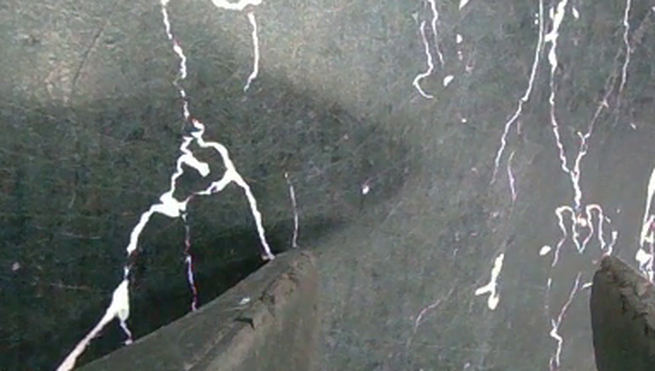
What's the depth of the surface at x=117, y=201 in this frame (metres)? 0.131 metres.
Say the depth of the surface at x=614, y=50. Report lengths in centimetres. 18.6 centimetres.
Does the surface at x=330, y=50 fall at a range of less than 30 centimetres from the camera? Yes.
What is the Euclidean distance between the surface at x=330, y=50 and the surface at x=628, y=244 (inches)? 5.1 inches.
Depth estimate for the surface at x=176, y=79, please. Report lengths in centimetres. 12.9 centimetres.
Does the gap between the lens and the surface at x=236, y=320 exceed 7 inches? No.
